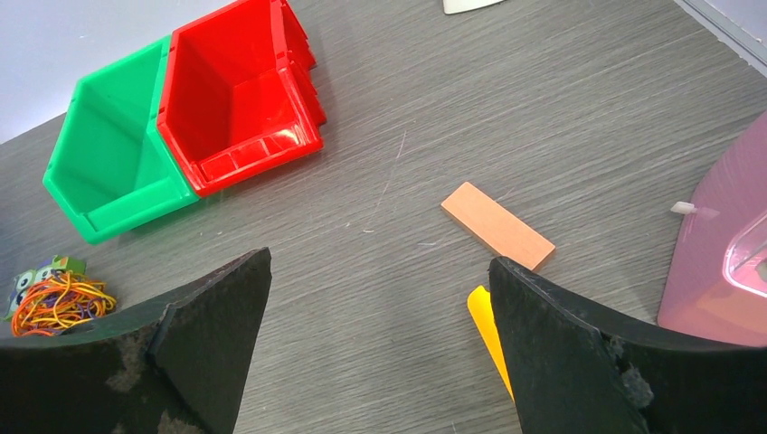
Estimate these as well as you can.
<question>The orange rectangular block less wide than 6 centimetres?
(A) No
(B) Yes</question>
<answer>(B)</answer>
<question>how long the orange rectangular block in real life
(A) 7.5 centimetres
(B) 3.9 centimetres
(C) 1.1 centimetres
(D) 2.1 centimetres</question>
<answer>(A)</answer>
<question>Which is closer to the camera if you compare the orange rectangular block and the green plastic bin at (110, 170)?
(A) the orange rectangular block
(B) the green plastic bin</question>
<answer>(A)</answer>
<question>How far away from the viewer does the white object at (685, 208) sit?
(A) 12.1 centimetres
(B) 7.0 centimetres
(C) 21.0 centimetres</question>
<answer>(C)</answer>
